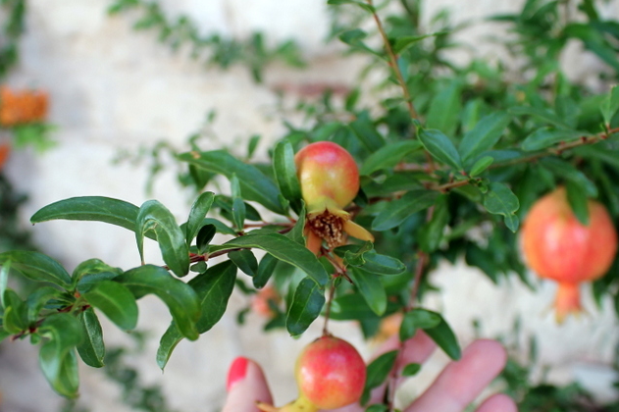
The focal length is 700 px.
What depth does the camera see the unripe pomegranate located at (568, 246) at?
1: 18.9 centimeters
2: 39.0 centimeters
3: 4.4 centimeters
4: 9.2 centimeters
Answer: 2
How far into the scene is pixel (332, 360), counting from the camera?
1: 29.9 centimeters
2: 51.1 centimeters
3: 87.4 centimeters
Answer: 1
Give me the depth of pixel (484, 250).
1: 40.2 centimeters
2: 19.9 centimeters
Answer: 1
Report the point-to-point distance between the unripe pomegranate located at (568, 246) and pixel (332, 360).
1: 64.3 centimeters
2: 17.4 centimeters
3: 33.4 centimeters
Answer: 2
